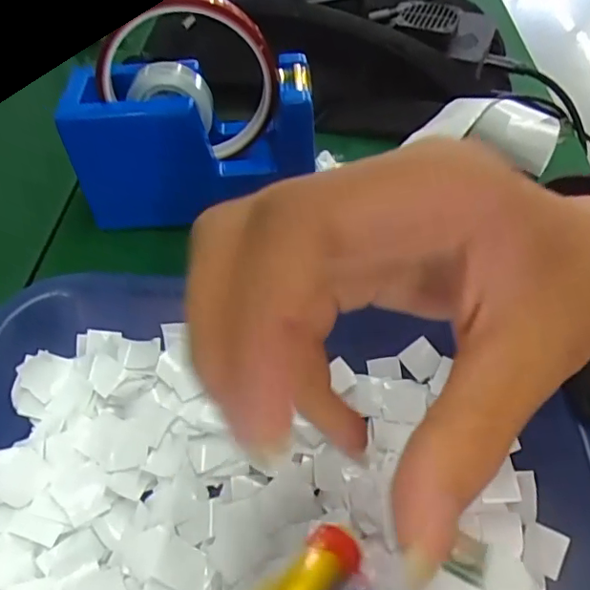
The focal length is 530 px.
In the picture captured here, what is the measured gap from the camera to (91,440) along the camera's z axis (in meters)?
0.22

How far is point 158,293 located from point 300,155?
0.12m

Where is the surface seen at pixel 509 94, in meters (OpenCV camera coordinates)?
(0.159, -0.148, 0.393)

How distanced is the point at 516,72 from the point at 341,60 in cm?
13.4

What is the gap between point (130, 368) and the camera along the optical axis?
0.24 meters

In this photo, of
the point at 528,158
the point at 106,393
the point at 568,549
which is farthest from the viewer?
the point at 528,158

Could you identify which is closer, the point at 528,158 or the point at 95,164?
the point at 95,164

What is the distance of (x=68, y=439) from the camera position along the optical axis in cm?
21.4

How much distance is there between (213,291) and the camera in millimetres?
119

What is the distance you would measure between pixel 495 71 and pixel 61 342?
0.36m

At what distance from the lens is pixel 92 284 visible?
0.24 metres

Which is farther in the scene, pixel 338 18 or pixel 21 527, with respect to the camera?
pixel 338 18

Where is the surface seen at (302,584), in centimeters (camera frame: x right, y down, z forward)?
(0.2, 6.4, 11.6)

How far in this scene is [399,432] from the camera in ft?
0.75

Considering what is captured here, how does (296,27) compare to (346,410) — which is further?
(296,27)

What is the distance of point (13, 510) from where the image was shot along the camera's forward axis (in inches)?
7.88

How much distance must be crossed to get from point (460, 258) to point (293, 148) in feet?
0.60

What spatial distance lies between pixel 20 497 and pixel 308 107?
0.21m

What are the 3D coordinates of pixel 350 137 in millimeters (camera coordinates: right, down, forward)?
(40, -113, 383)

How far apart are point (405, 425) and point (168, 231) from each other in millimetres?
180

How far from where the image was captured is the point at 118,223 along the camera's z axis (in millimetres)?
309

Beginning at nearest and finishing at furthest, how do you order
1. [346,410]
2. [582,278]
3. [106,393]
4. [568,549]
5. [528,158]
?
[582,278], [346,410], [568,549], [106,393], [528,158]

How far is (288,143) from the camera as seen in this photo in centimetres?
29.2
